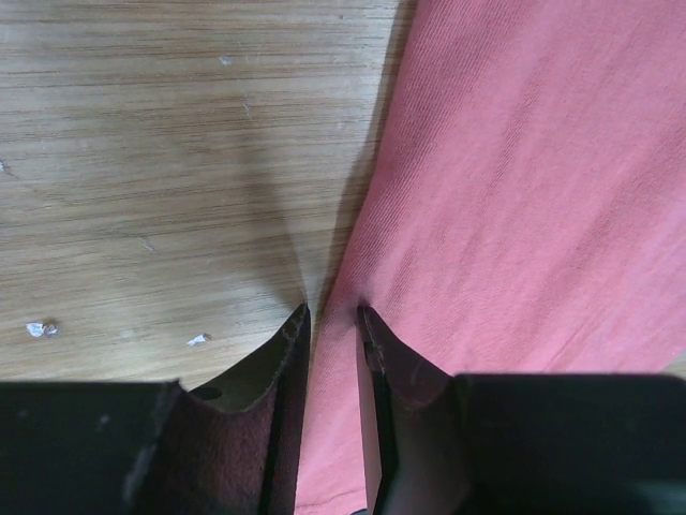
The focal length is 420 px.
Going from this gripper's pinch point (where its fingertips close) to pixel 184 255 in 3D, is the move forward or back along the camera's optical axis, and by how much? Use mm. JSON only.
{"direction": "back", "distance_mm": 27}

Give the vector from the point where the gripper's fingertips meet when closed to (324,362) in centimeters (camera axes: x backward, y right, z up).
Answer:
(-1.6, -0.4, -2.2)

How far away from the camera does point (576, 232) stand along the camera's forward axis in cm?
16.3

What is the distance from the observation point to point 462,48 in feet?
0.341

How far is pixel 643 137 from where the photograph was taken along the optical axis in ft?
0.463

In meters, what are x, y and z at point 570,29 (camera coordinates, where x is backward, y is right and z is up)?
(-0.109, 0.059, 0.060)

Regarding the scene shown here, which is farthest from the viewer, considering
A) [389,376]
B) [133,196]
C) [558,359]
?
[558,359]

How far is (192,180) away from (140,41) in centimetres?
3.3

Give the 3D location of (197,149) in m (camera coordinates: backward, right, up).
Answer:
(-0.104, -0.036, 0.027)

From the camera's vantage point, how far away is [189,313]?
0.136m

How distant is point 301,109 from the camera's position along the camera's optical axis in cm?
10.5

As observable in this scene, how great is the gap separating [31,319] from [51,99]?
2.66 inches

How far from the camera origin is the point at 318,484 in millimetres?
233

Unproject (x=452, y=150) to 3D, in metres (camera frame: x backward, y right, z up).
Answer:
(-0.122, 0.032, 0.032)

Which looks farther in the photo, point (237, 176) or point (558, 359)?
point (558, 359)

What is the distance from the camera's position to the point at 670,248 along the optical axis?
0.186 m

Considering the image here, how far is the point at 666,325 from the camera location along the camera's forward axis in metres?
0.231

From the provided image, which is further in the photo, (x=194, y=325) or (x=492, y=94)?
(x=194, y=325)

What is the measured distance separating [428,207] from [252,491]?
3.77 inches

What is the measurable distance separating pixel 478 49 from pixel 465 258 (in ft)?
0.237

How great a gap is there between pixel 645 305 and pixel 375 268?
16.0 cm

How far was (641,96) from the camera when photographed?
0.428ft

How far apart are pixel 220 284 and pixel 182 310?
0.051 feet

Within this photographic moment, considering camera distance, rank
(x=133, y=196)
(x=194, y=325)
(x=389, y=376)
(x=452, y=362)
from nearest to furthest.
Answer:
(x=389, y=376)
(x=133, y=196)
(x=194, y=325)
(x=452, y=362)

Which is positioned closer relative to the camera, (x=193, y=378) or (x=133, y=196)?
(x=133, y=196)

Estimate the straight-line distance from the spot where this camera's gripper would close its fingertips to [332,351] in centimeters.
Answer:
2.1

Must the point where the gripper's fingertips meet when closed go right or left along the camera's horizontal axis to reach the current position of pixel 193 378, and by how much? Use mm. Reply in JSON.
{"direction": "left", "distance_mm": 53}
